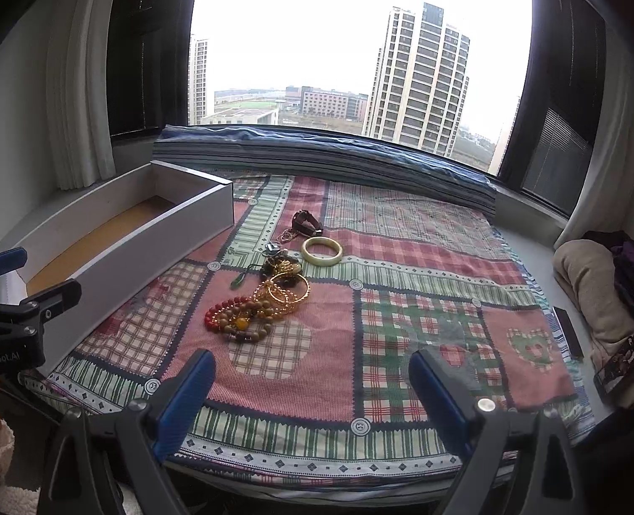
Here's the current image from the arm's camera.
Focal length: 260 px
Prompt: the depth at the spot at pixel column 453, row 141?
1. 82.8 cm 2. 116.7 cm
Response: 1. 82.8 cm

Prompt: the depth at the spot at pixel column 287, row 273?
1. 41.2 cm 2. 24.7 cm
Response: 1. 41.2 cm

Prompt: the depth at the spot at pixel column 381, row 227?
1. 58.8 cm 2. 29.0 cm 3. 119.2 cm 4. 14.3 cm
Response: 1. 58.8 cm

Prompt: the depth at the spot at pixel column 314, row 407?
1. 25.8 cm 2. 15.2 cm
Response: 1. 25.8 cm

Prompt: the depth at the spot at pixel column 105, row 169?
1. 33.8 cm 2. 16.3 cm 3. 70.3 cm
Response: 3. 70.3 cm

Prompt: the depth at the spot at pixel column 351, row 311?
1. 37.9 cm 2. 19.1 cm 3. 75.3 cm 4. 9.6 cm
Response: 1. 37.9 cm

